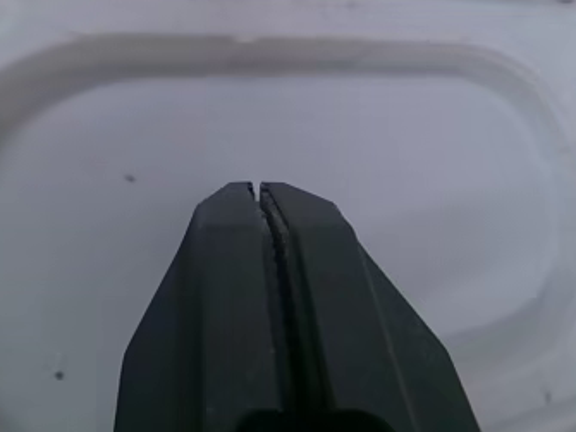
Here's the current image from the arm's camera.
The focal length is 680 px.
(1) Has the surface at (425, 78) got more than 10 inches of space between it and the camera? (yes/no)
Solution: no
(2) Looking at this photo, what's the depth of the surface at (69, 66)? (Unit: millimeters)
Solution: 93 millimeters from the camera.
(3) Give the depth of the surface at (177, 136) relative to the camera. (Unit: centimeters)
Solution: Roughly 10.0 centimeters.
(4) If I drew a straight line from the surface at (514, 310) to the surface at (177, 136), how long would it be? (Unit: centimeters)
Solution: Somewhere around 6.7 centimeters.
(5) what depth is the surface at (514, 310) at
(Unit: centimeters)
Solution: That's 12.5 centimeters.
